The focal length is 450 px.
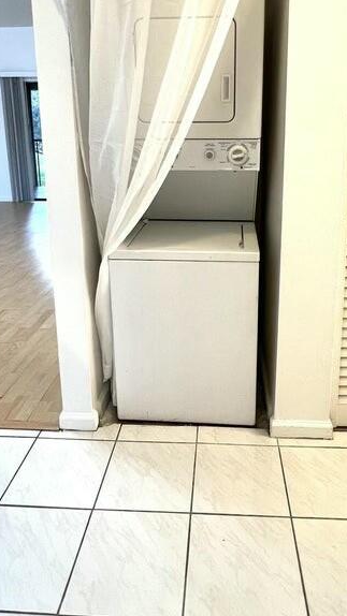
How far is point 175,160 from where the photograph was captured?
163cm

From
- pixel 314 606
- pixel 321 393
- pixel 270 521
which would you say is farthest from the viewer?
pixel 321 393

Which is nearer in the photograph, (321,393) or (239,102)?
(239,102)

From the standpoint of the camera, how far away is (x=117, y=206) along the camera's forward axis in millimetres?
1616

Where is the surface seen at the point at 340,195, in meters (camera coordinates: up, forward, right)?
(0.41, 1.55, 0.60)

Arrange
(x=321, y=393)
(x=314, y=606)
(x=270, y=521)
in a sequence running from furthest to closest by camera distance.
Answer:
(x=321, y=393) > (x=270, y=521) > (x=314, y=606)

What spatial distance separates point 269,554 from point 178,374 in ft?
2.25

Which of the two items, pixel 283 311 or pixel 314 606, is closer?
pixel 314 606

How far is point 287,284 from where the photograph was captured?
1694mm

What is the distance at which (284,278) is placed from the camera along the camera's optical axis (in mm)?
1686

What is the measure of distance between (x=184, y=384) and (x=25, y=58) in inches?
256

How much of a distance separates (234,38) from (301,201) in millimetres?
637

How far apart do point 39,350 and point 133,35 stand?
1.86m

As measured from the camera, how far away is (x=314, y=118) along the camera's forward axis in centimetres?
145

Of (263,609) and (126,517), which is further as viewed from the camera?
(126,517)

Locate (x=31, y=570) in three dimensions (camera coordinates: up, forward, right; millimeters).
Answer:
(-710, 1456, -393)

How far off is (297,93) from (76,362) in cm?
134

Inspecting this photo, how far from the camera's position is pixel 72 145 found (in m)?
1.59

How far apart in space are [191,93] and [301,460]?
1392 mm

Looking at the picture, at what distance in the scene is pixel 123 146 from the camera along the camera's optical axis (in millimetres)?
1514

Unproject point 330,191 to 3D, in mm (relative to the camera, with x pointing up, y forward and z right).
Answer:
(424, 1544, 565)

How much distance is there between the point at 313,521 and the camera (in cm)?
155

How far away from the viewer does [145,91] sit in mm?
1454
